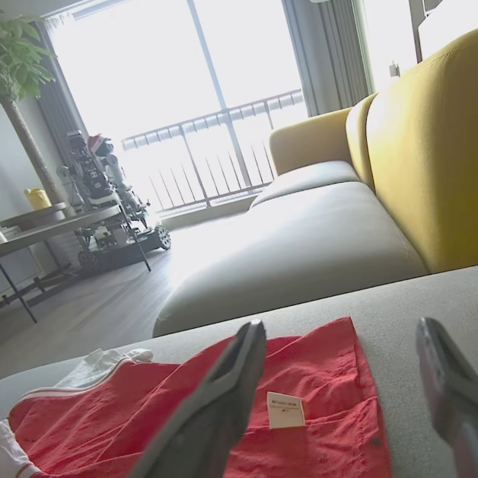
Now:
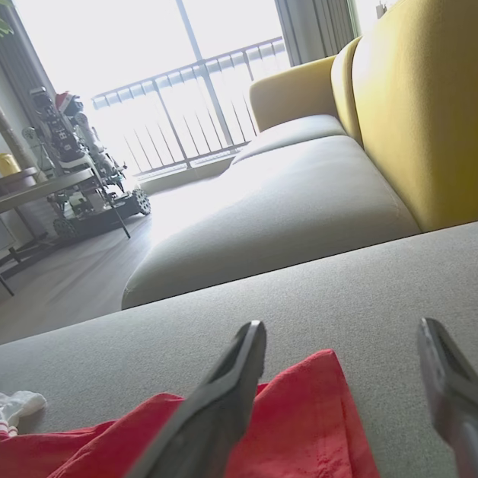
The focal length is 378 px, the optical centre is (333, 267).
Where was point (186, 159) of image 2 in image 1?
[206, 198]
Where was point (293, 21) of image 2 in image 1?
[312, 75]
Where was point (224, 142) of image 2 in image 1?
[243, 184]
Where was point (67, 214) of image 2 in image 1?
[91, 246]
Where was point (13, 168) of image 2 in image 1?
[44, 203]
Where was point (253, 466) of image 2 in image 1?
[289, 459]
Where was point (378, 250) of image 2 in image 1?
[390, 288]
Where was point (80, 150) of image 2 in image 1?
[109, 188]
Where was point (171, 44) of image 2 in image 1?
[199, 93]
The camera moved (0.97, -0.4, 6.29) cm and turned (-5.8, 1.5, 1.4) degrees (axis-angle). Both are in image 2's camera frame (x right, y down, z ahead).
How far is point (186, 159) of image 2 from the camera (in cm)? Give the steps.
Same point in image 1: (206, 198)
Lens distortion: small
With the camera's turn undone = (206, 198) rotated by (5.8, -1.5, -1.4) degrees = (190, 160)
Disparity in x = 190 - 186 = 4 px, too small to triangulate
Estimated depth ≈ 334.5 cm
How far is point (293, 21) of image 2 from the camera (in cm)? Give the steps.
Same point in image 1: (312, 75)
Lens distortion: small
With the camera's turn undone = (312, 75) rotated by (5.8, -1.5, -1.4) degrees = (295, 24)
Disparity in y = 24 - 21 = 3 px, too small to triangulate
Estimated depth ≈ 283.9 cm
